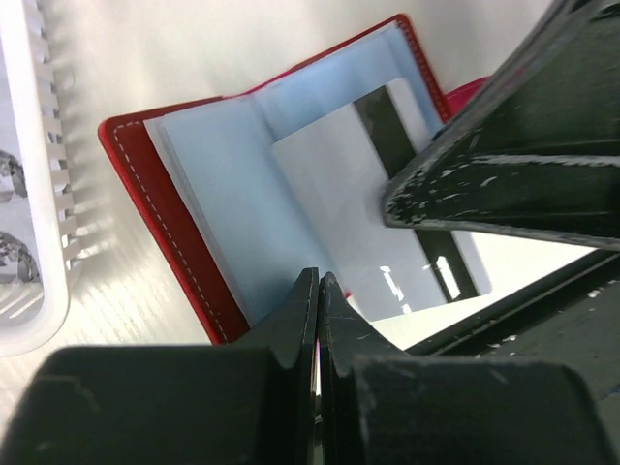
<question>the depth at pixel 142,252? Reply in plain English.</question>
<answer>In this image, the depth of pixel 142,252 is roughly 6.5 inches.</answer>
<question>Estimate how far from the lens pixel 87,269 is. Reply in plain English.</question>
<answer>The camera sees pixel 87,269 at a depth of 6.4 inches.</answer>
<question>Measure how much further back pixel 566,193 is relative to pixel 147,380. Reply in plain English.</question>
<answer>The difference in camera distance, pixel 566,193 minus pixel 147,380, is 3.0 inches.</answer>
